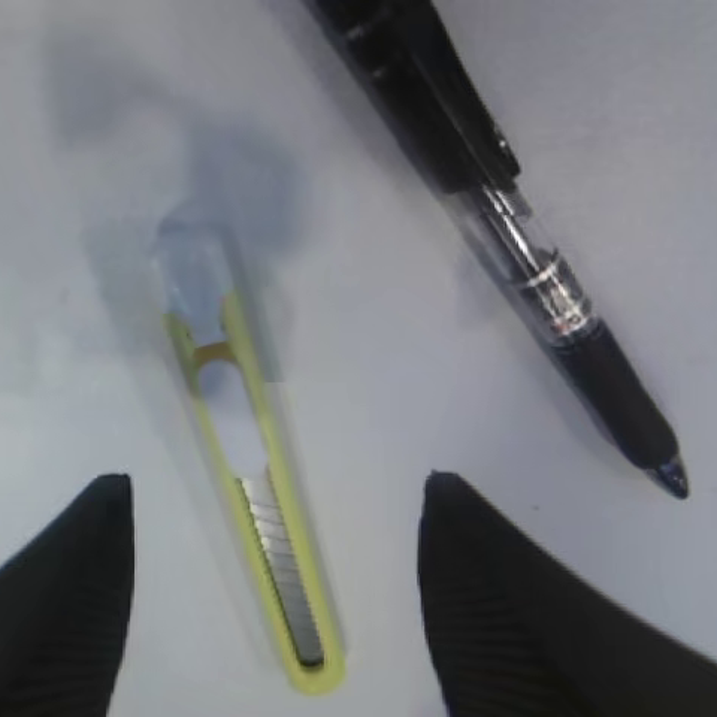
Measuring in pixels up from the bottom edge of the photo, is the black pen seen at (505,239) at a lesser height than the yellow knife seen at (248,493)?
no

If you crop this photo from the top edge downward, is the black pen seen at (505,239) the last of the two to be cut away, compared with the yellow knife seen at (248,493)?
no

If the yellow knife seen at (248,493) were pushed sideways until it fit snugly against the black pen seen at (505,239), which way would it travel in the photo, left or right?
right

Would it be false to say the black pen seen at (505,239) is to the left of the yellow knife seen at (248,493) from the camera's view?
yes

